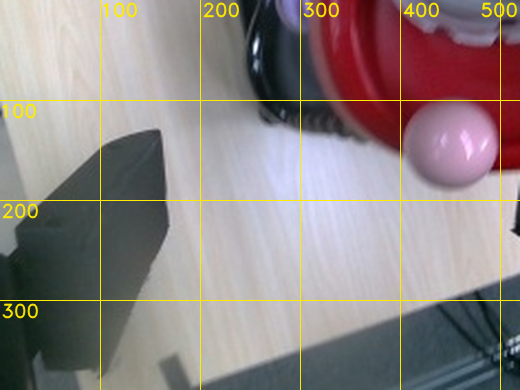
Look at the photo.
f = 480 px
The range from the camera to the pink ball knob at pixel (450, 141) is 15.6cm.
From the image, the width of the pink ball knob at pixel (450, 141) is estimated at 3.0cm.
